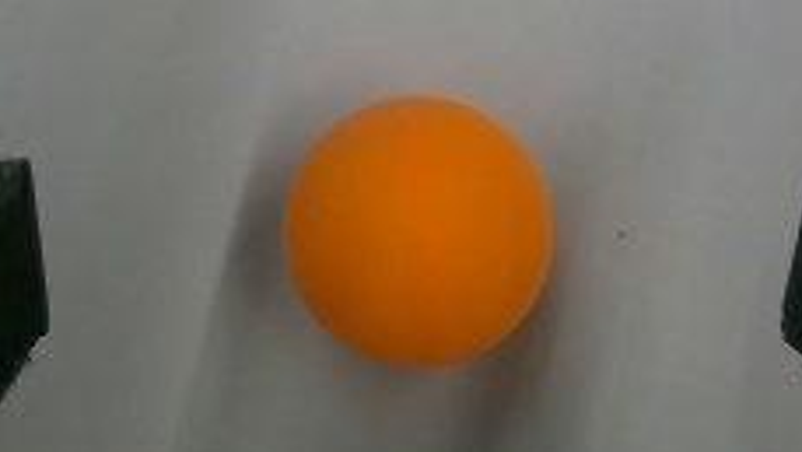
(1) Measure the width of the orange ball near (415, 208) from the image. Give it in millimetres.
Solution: 40
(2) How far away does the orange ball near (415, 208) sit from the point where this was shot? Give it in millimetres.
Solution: 105
